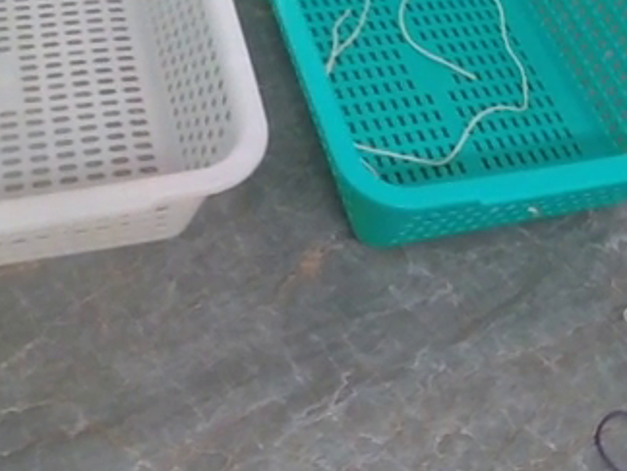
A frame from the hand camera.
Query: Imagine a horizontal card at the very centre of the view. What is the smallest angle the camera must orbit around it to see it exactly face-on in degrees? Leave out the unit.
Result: 33
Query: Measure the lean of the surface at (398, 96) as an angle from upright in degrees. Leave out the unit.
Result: 89
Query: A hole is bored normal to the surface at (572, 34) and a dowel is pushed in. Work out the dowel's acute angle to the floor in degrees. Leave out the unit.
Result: 12
